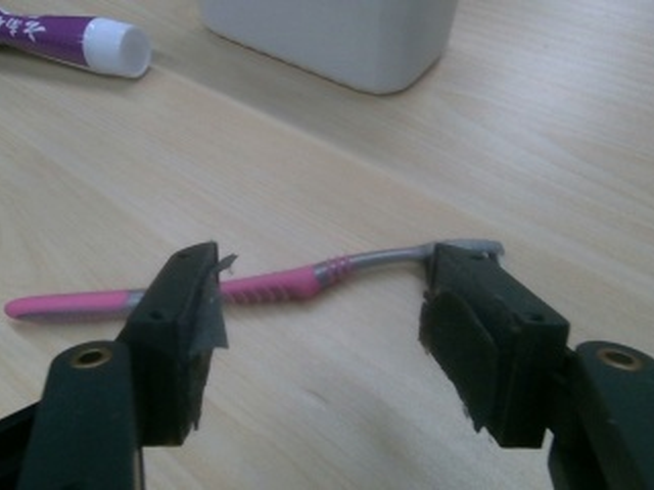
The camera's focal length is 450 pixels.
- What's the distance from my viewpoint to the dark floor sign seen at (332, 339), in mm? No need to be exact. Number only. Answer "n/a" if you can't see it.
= n/a
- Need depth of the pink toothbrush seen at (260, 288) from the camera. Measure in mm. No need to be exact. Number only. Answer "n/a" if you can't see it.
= 162
